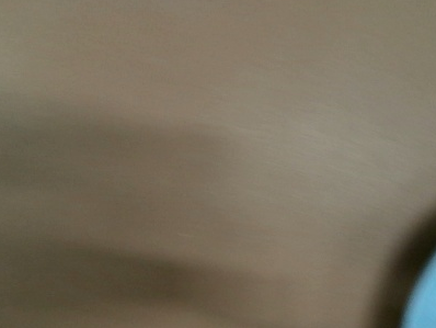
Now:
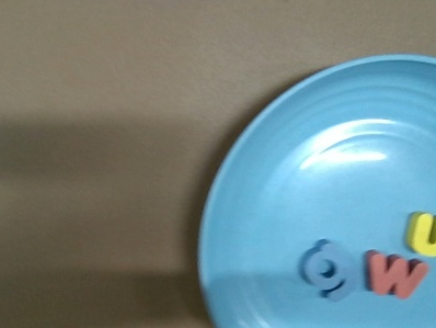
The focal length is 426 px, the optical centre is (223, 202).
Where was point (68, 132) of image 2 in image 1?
[302, 171]
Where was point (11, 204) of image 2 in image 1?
[231, 225]
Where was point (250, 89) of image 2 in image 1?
out of view
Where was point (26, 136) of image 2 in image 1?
[264, 166]
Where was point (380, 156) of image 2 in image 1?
out of view
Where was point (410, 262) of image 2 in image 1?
out of view
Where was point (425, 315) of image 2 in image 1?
out of view
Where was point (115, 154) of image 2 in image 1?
[338, 201]
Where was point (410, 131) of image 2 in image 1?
out of view
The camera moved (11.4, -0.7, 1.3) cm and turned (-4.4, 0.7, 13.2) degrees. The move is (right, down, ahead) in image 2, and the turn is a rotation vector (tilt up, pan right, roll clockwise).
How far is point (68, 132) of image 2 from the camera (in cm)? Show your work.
Match in image 1: (302, 171)
Lens distortion: small
Without the rotation = (302, 171) rotated by (4.4, -0.7, -13.2) degrees = (284, 121)
Shift in x = 284 − 68 = 216 px
Pixels from centre = 284 − 223 = 61 px
Depth = (focal length × move right − pixels from centre × move ahead) / shift = (426 × 11.4 − 61 × 1.3) / 216 = (4856.4 − 79.3) / 216 = 4777.1 / 216 = 22.1 cm
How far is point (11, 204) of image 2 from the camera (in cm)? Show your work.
Match in image 1: (231, 225)
Lens distortion: small
Without the rotation = (231, 225) rotated by (4.4, -0.7, -13.2) degrees = (227, 191)
Shift in x = 227 − 11 = 216 px
Pixels from centre = 227 − 223 = 4 px
Depth = (focal length × move right − pixels from centre × move ahead) / shift = (426 × 11.4 − 4 × 1.3) / 216 = (4856.4 − 5.2) / 216 = 4851.2 / 216 = 22.5 cm
